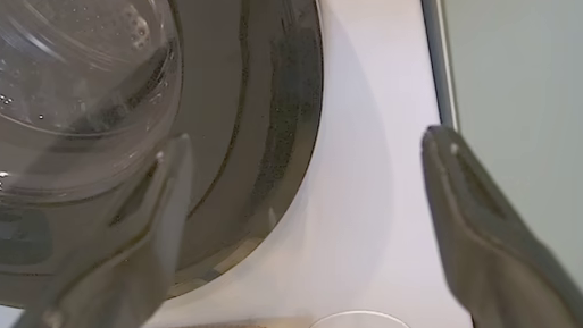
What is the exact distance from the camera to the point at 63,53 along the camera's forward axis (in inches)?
15.83

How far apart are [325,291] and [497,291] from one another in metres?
0.449

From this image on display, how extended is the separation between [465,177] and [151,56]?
1.103 feet

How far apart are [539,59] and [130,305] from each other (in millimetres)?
343

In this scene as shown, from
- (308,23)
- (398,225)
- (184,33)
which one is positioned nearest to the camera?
(308,23)

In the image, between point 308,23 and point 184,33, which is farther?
point 184,33

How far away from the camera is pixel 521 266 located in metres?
0.074

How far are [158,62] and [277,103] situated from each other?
10.4 centimetres

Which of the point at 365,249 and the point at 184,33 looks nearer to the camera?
the point at 184,33

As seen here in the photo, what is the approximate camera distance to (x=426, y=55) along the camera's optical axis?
35.9 centimetres

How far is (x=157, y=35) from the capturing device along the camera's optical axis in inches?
14.83

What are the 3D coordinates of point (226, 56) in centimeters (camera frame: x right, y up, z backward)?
(-4.0, 6.6, -33.7)

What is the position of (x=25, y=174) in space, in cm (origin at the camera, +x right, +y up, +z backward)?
(-21.7, -0.7, -46.7)

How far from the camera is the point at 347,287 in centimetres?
51.1

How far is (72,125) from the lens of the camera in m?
0.448

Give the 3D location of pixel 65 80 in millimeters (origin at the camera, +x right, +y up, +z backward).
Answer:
(-169, 63, -417)

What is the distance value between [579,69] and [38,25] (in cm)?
37.5

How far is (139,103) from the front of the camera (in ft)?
1.390

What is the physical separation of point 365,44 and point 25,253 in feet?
1.049

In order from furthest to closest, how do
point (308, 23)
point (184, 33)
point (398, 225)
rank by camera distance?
point (398, 225) → point (184, 33) → point (308, 23)

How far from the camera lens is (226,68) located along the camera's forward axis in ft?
1.126

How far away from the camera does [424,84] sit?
0.373 metres

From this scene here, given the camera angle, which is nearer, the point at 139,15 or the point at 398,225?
the point at 139,15
